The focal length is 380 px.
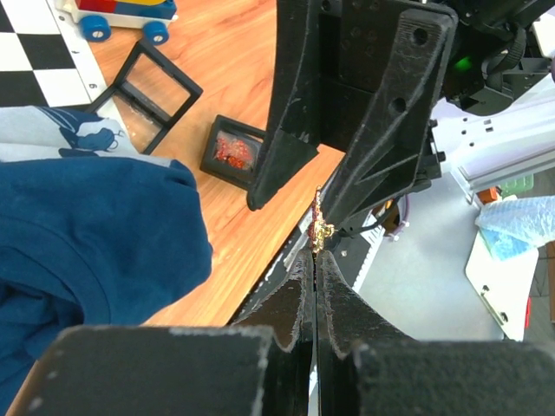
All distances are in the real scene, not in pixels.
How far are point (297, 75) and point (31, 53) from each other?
30.0cm

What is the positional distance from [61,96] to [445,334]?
0.634 metres

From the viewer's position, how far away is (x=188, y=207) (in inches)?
11.88

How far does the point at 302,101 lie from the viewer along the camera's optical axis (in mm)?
218

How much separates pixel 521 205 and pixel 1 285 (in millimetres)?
835

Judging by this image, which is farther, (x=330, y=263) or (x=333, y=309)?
(x=330, y=263)

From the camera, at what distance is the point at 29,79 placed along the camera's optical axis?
1.202ft

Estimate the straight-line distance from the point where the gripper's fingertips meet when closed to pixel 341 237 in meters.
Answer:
0.390

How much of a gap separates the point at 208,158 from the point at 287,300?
35.8 cm

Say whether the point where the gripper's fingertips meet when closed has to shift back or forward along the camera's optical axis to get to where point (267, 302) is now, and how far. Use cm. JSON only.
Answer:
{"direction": "back", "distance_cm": 5.7}

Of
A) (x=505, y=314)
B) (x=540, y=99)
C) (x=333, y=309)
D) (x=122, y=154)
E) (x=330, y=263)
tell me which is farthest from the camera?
(x=505, y=314)

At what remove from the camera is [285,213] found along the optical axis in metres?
0.493

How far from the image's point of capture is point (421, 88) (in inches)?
6.98

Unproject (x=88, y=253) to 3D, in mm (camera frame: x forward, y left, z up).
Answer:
(284, 135, -33)

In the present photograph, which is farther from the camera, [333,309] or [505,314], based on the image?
[505,314]

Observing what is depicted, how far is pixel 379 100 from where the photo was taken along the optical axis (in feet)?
0.599

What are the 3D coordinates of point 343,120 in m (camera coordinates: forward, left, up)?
(0.236, -0.043, 0.056)

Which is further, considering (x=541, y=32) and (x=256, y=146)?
(x=256, y=146)

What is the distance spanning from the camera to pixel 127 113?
41.0cm

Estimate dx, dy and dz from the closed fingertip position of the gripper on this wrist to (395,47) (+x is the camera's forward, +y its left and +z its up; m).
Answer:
(0.025, -0.040, 0.096)

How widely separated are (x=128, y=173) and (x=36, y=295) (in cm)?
10.3

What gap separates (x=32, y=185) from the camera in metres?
0.248

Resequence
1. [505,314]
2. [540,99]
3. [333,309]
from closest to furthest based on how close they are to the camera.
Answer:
1. [333,309]
2. [540,99]
3. [505,314]

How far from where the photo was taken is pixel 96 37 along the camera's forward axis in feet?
1.333

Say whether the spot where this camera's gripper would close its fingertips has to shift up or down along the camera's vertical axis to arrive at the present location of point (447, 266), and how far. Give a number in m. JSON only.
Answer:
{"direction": "down", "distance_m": 0.091}

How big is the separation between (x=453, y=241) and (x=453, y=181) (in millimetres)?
145

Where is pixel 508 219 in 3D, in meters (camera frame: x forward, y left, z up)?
(0.735, -0.486, -0.024)
